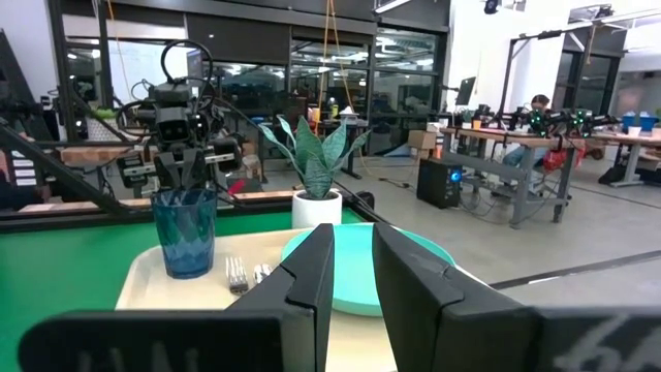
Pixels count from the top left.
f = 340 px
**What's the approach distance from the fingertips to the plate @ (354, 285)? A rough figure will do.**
approx. 30 centimetres

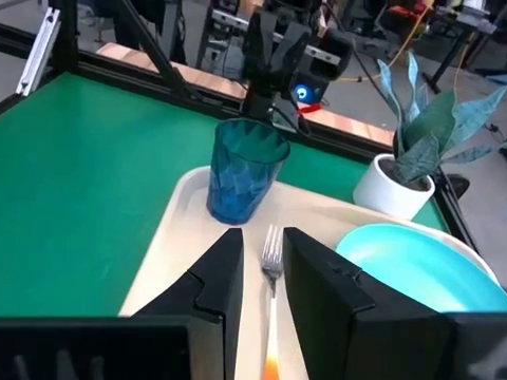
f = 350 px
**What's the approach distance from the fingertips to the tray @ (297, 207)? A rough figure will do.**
approx. 37 centimetres

